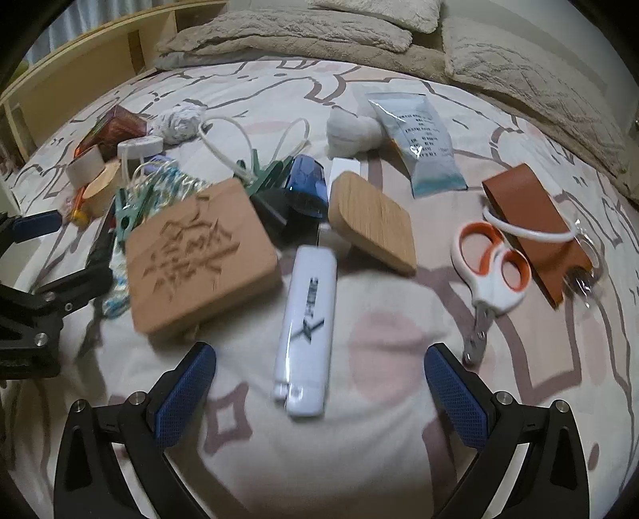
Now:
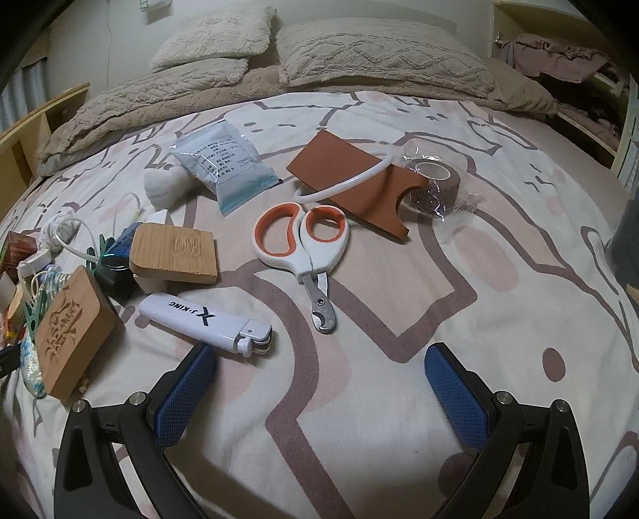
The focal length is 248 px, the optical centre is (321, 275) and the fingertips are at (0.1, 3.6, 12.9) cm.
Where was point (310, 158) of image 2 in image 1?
[509, 187]
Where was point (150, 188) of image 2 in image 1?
[336, 127]
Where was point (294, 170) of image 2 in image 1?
[491, 189]
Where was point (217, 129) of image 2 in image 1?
[417, 101]
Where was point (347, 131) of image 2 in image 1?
[516, 161]
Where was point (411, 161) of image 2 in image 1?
[578, 236]
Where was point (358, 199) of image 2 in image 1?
[539, 252]
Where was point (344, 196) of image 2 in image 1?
[530, 243]
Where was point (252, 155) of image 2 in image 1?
[449, 147]
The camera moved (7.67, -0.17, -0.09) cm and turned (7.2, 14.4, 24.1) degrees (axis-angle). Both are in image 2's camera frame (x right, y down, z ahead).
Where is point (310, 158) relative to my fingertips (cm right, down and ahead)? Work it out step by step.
Match in image 1: (509, 187)
Lens distortion: too large to triangulate
Estimated depth ≈ 17.5 cm
Right of the camera ≈ -0.8 cm
Down from the camera ≈ -8.9 cm
Offset = (right, down, depth) - fingertips = (-0.8, -8.9, 17.5) - (0.1, 3.6, 12.9) = (-0.9, -12.5, 4.6) cm
Between the fingers? no
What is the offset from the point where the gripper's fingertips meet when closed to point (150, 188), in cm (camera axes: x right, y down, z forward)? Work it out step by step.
Match in image 1: (336, 127)
Lens distortion: too large to triangulate
Estimated depth ≈ 16.8 cm
Right of the camera ≈ -15.0 cm
Down from the camera ≈ -7.6 cm
Offset = (right, down, depth) - fingertips = (-15.0, -7.6, 16.8) - (0.1, 3.6, 12.9) = (-15.1, -11.2, 3.9) cm
Between the fingers? no
